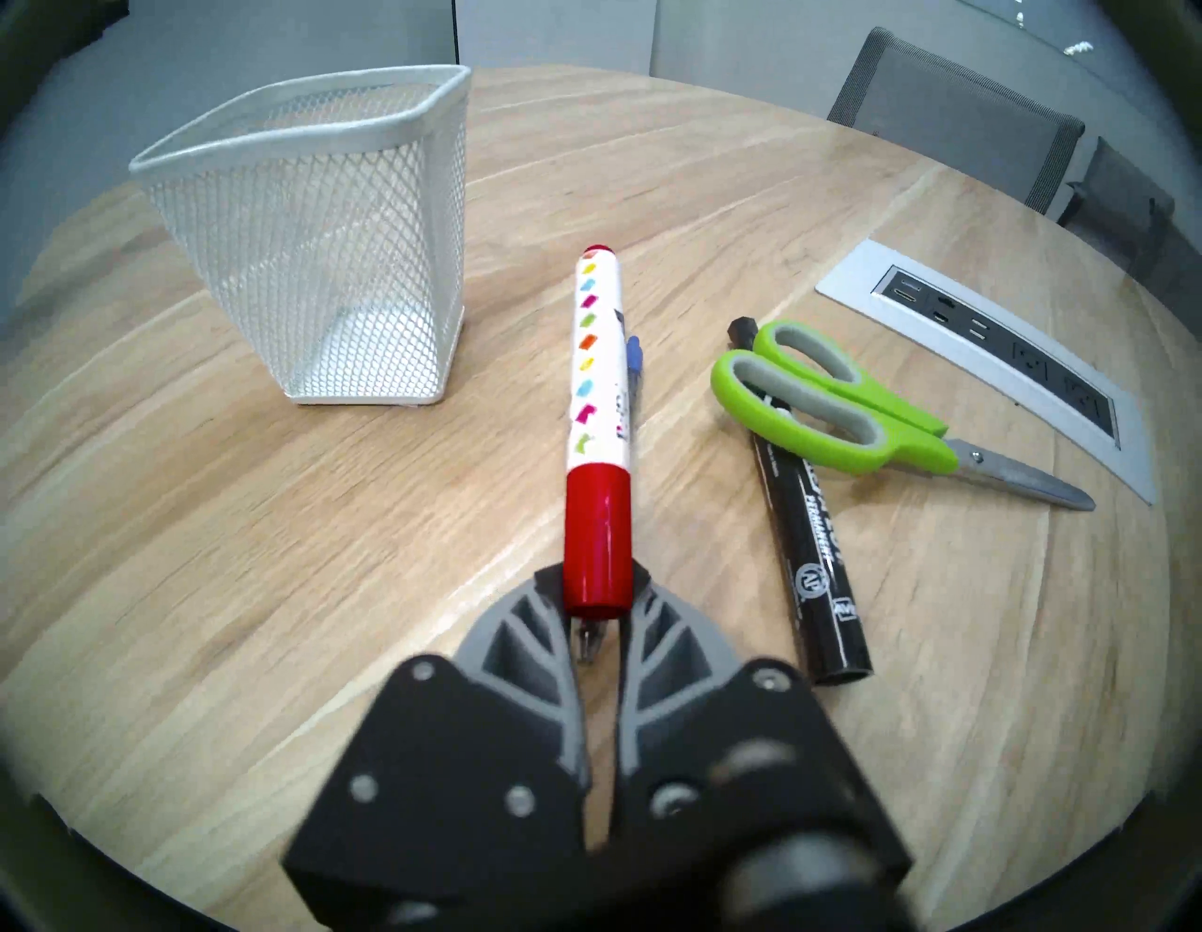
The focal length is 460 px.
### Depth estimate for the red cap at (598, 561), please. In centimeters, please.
It's roughly 9.9 centimeters from the lens.

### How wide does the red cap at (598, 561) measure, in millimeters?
I'd put it at 15 millimeters.

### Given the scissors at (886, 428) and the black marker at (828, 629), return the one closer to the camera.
It looks like the black marker is nearer.

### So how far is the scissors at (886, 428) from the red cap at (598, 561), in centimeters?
Looks like 13.0 centimeters.

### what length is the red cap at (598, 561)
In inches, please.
1.4 inches.

